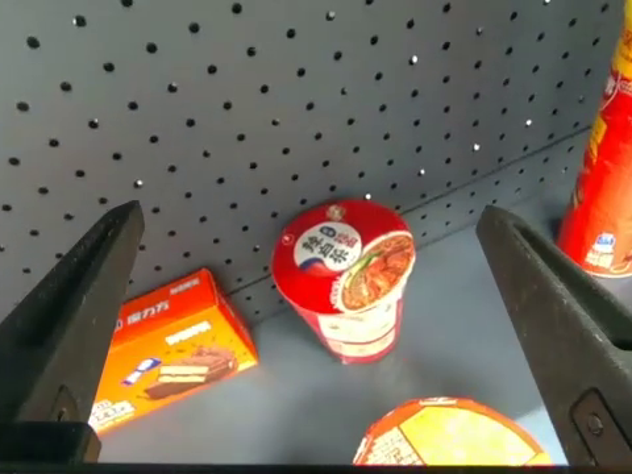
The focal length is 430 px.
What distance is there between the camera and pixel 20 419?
63mm

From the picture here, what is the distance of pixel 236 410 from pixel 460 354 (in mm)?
191

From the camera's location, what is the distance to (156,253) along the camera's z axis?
0.310m

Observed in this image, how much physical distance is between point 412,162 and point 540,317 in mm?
262

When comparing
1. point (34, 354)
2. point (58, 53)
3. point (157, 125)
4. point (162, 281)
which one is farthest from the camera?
point (162, 281)

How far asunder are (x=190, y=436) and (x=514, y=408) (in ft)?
0.833

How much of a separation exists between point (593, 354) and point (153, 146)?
23.9 cm

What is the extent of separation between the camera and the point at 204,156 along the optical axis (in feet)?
0.900

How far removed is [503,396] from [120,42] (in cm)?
34.2

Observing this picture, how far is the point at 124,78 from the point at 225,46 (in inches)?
2.25

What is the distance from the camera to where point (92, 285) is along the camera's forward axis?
9.0 cm

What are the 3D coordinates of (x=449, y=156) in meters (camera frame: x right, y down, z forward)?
(0.108, -0.066, 0.361)

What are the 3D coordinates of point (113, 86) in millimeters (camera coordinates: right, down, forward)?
(-108, -81, 221)

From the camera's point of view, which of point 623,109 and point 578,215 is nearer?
point 623,109

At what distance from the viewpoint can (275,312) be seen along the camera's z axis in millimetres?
409

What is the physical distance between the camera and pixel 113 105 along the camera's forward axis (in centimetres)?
22.8

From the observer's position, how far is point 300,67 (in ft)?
0.850

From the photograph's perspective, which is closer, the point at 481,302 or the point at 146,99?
the point at 146,99

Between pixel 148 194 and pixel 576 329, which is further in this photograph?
pixel 148 194

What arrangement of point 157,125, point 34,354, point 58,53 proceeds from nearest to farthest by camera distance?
1. point 34,354
2. point 58,53
3. point 157,125

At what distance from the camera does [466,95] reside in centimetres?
32.7

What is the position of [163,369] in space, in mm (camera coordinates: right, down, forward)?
(-121, 106, 331)

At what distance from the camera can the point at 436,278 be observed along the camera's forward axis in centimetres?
40.4
